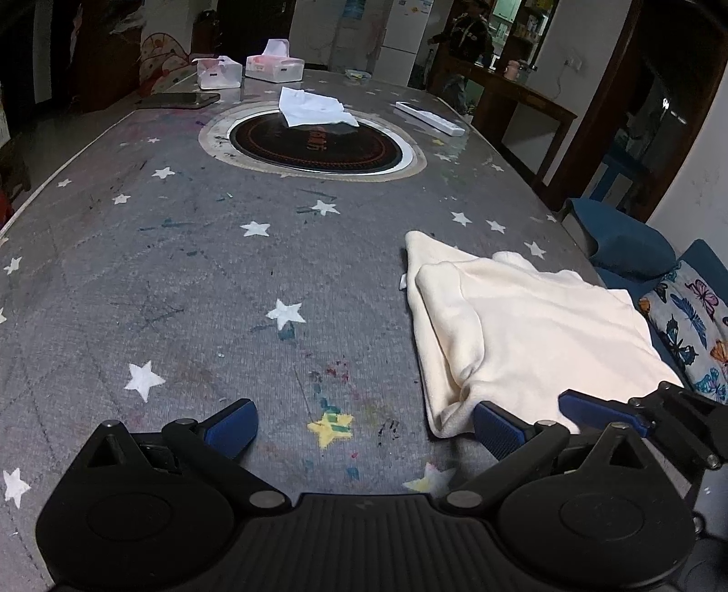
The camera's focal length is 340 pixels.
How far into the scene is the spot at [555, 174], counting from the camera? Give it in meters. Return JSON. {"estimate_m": 2.035}
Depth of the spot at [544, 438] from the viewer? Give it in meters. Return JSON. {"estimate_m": 0.084}
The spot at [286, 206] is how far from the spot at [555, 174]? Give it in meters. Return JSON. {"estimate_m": 2.487}
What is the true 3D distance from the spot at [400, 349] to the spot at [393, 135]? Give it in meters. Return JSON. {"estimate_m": 0.404}
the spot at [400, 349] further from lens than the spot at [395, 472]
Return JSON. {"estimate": true}
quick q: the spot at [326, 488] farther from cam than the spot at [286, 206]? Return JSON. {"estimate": false}
